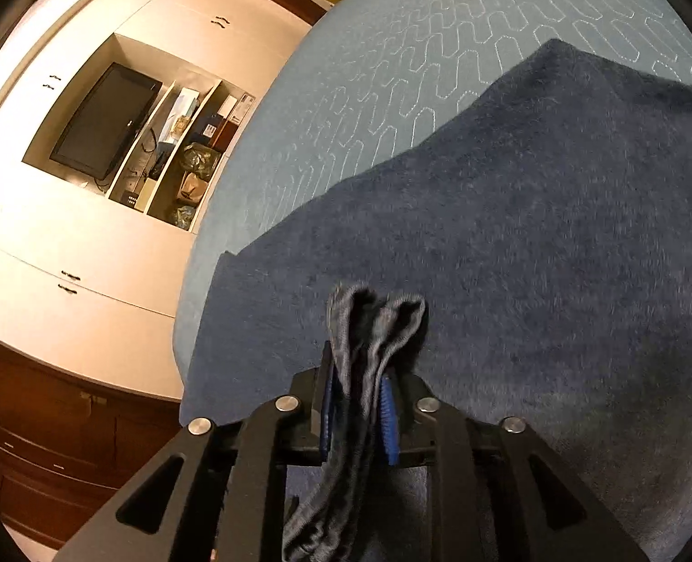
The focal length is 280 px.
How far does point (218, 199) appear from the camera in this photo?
63.6 cm

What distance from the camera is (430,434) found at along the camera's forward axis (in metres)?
0.066

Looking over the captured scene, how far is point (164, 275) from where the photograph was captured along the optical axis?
4.289 ft

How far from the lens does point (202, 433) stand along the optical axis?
62 mm

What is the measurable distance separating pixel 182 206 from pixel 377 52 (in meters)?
1.475

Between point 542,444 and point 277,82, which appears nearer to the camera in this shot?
point 542,444

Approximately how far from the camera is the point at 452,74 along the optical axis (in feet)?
0.536

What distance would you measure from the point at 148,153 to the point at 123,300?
995 mm

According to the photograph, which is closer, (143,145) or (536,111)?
(536,111)

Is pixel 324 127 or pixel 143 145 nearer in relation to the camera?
pixel 324 127

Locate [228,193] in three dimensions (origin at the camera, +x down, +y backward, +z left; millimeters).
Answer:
(-193, -562, 259)

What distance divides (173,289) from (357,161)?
4.909 ft

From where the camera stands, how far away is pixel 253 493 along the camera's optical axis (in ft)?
0.143

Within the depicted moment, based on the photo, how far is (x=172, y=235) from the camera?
4.281 ft

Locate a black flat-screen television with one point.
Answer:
[106, 123]

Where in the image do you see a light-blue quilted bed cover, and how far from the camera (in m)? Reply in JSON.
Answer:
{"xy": [396, 84], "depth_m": 0.214}

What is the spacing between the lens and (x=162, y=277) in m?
1.304

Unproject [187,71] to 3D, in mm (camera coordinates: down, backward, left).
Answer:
(-1341, -1206, 1024)

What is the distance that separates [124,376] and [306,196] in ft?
5.528
